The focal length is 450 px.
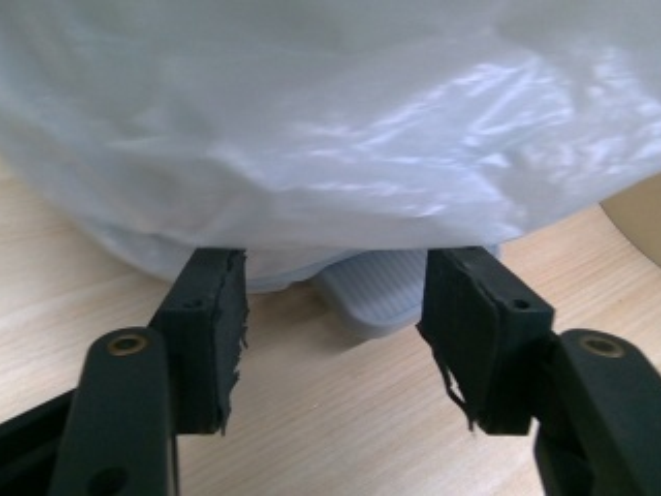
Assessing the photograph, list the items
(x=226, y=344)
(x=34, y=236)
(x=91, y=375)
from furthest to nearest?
1. (x=34, y=236)
2. (x=226, y=344)
3. (x=91, y=375)

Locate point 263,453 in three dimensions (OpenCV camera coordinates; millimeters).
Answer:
(-22, 66, 141)

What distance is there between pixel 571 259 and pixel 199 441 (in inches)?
7.26

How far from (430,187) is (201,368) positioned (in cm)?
5.4

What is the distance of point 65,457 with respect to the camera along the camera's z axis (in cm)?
4.8

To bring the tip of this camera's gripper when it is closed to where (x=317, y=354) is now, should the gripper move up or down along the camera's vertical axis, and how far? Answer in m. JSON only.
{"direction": "down", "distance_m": 0.031}

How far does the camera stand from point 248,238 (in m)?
0.095

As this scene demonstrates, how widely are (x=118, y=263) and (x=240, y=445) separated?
0.080 metres

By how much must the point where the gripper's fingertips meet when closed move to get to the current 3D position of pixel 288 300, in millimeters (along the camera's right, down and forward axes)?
(-18, 13, 60)

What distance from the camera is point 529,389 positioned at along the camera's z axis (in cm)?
8.0

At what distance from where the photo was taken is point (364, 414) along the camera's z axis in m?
0.156

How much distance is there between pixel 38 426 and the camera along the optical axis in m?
0.062

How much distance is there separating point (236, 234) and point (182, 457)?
3.26 inches

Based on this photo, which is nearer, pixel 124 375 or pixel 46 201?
pixel 124 375

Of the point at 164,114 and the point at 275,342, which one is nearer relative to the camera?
the point at 164,114

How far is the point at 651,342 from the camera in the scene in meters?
0.202

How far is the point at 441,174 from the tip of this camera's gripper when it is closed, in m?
0.038

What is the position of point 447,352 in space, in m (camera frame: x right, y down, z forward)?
(0.024, 0.022, 0.096)

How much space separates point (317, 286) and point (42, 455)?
3.97 inches

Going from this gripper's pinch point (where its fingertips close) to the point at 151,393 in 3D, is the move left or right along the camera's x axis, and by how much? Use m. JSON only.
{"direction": "left", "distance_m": 0.025}

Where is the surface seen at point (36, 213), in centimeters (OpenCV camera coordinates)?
(-11.6, -1.3, 16.8)

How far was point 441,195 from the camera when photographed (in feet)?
0.294

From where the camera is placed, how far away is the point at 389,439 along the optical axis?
0.504 ft

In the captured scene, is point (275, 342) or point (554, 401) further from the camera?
point (275, 342)

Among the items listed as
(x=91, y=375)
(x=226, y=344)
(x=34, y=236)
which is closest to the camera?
(x=91, y=375)

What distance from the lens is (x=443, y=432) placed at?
0.159m
